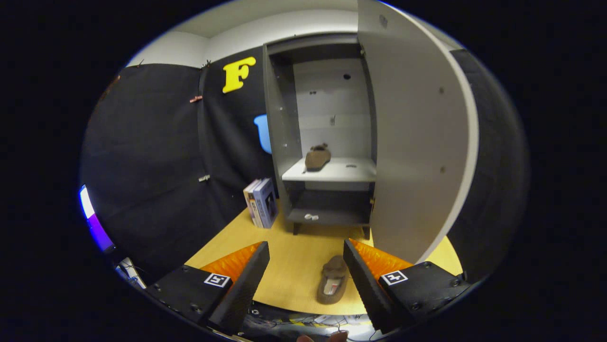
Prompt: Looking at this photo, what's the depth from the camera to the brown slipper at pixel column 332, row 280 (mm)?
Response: 368

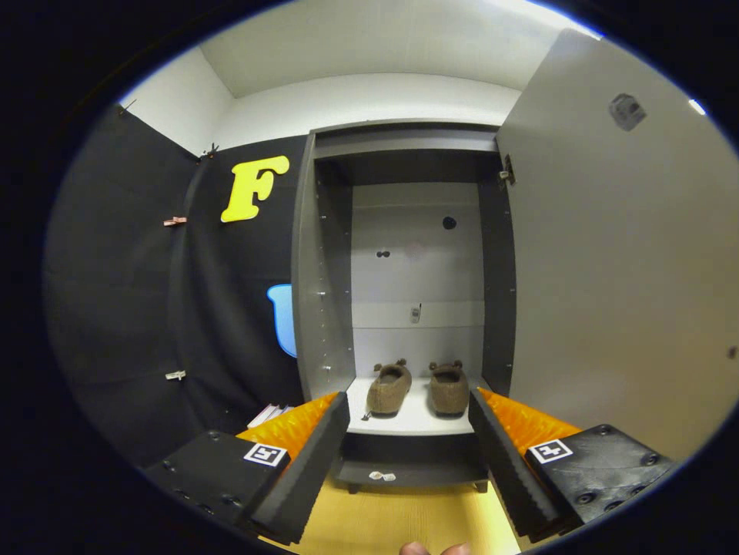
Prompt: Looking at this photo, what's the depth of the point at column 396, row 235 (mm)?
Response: 644

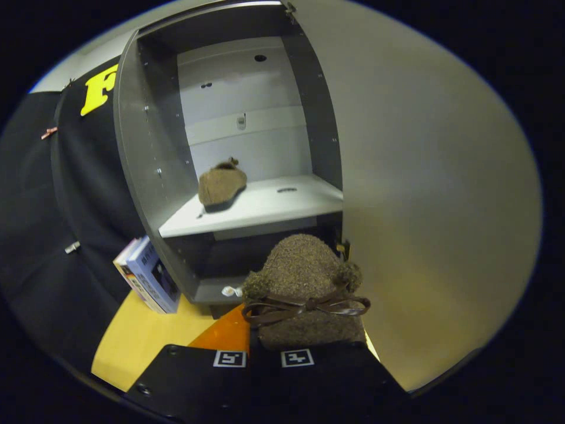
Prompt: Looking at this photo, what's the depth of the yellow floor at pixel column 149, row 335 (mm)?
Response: 337

